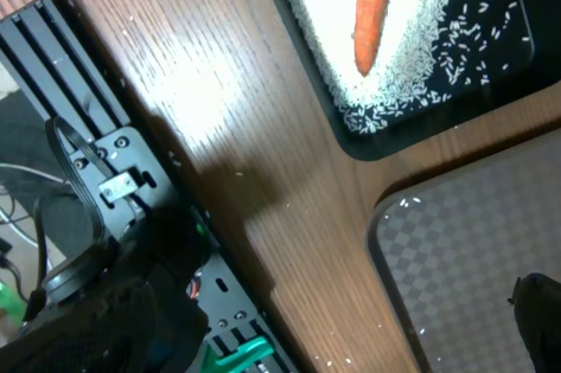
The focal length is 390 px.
### fingertips to the shallow black tray at (547, 59), forward component along the approach axis only (cm)?
Looks like 23.4 cm.

### How far sideways must you move the gripper to be aligned with the shallow black tray at (547, 59) (cm)?
Approximately 16.8 cm right.

